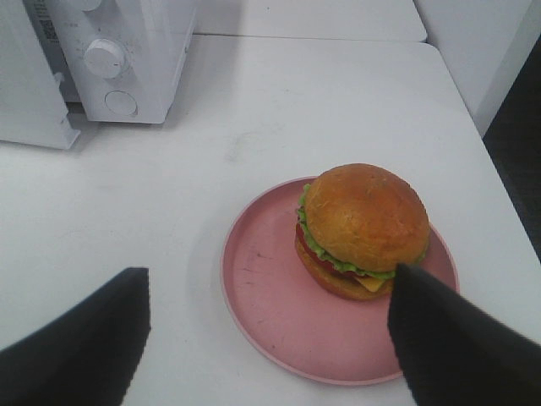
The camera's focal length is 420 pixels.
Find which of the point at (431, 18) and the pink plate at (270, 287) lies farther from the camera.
The point at (431, 18)
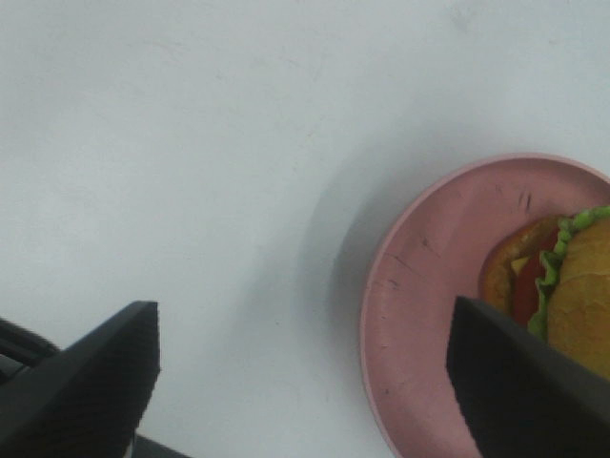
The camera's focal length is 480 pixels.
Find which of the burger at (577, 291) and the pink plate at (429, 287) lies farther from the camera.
The pink plate
